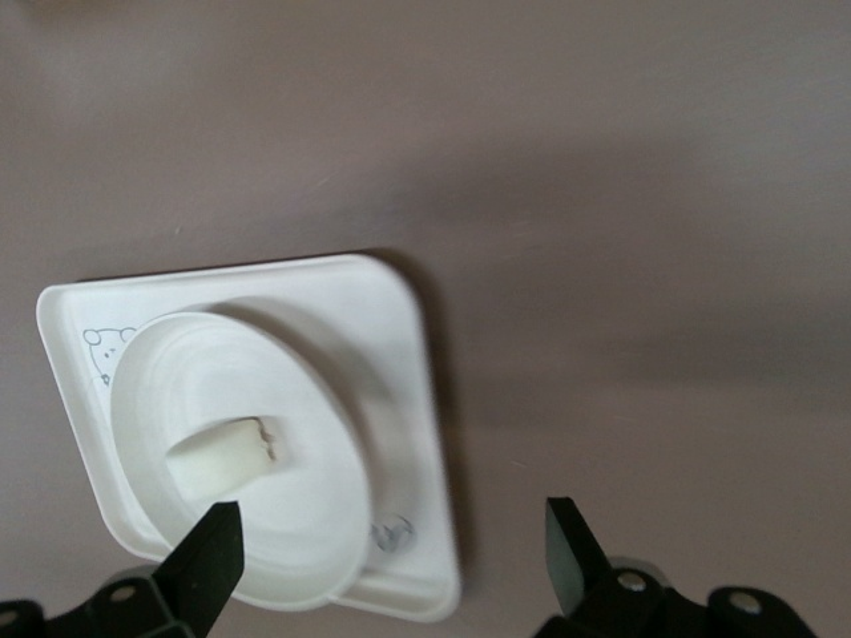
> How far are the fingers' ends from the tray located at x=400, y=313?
Approximately 122 mm.
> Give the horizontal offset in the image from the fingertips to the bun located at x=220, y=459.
Around 122 mm left.
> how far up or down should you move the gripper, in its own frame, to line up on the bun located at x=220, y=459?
Shift 48 mm down.
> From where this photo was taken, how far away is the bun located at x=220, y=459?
329 mm, roughly.
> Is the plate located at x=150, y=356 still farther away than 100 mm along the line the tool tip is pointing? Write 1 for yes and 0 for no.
1
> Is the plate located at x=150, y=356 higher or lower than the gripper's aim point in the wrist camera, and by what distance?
Move 12 mm up.
